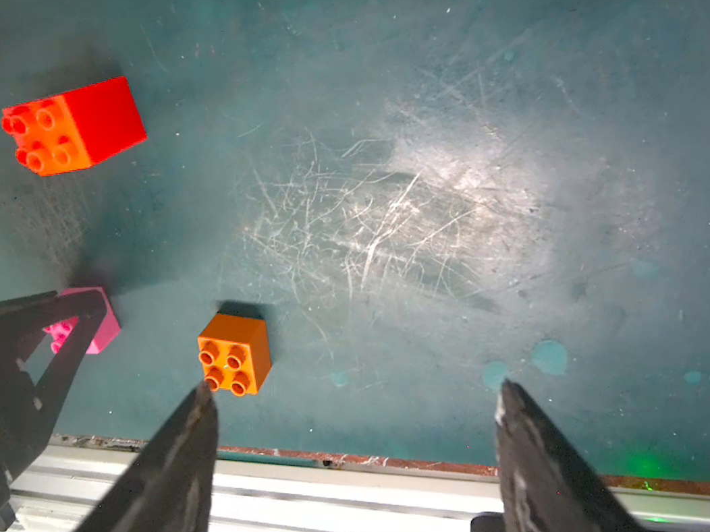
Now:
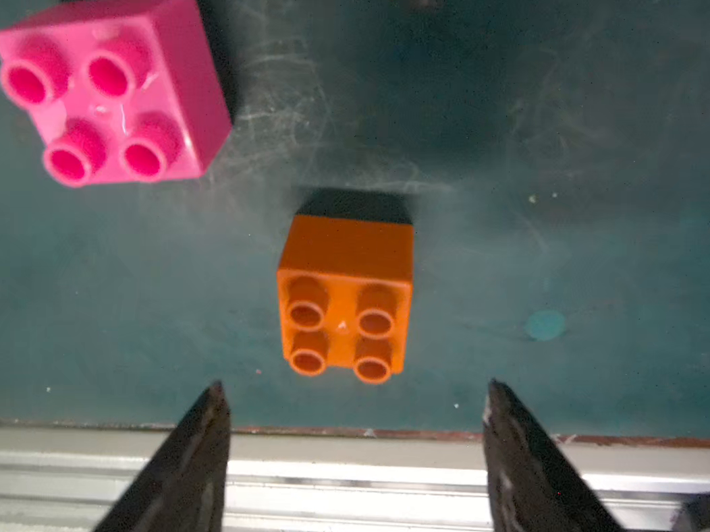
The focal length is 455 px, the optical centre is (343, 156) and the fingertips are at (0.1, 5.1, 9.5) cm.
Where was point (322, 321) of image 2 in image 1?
[214, 361]
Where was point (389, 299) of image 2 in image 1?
[241, 352]
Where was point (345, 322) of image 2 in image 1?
[224, 363]
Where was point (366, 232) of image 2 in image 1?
[242, 323]
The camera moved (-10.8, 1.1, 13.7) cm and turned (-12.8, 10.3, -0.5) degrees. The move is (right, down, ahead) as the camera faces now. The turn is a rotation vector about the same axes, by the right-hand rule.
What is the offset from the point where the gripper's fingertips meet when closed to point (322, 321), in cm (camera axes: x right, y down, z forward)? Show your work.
In image 1: (214, 361)
Lens distortion: small
Without the rotation = (214, 361) rotated by (12.8, -10.3, 0.5) degrees = (132, 256)
Disparity in x = 132 - 322 = -190 px
Pixels from centre = 132 - 343 = -211 px
Depth = (focal length * move right - pixels from centre * move ahead) / disparity = (455 * (-10.8) - (-211) * 13.7) / (-190) = (-4914 - (-2890.7)) / (-190) = -2023.3 / (-190) = 10.6 cm
Right of the camera: about -0.5 cm
Down from the camera: about 3.6 cm
From the fingertips = (right, down, depth) - fingertips = (-0.5, 3.6, 10.6) - (0.1, 5.1, 9.5) = (-0.6, -1.5, 1.1) cm
Is that point where the fingertips would close? no
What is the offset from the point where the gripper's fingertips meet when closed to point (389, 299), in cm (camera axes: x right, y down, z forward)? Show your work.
In image 1: (241, 352)
Lens distortion: small
Without the rotation = (241, 352) rotated by (12.8, -10.3, 0.5) degrees = (159, 246)
Disparity in x = 159 - 389 = -230 px
Pixels from centre = 159 - 343 = -184 px
Depth = (focal length * move right - pixels from centre * move ahead) / disparity = (455 * (-10.8) - (-184) * 13.7) / (-230) = (-4914 - (-2520.8)) / (-230) = -2393.2 / (-230) = 10.4 cm
Right of the camera: about 1.1 cm
Down from the camera: about 3.0 cm
From the fingertips = (right, down, depth) - fingertips = (1.1, 3.0, 10.4) - (0.1, 5.1, 9.5) = (1.0, -2.1, 0.9) cm
Is that point where the fingertips would close? no
